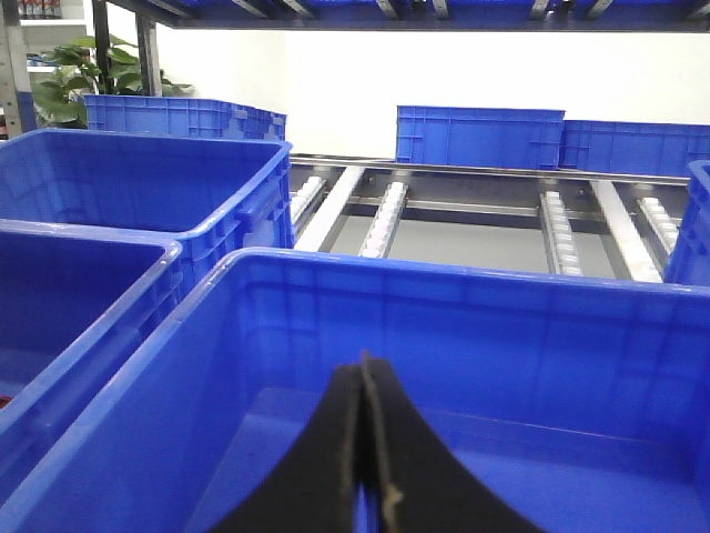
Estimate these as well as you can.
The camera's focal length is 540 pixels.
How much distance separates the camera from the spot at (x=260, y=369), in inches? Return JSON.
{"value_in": 21.6}

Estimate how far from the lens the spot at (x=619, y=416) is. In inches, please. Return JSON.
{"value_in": 19.3}

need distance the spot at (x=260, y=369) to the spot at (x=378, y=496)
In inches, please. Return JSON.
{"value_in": 19.2}

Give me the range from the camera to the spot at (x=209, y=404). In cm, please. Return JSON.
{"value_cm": 45.3}

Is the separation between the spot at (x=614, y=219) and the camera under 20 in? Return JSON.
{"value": false}

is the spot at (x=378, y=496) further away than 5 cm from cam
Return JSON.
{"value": true}

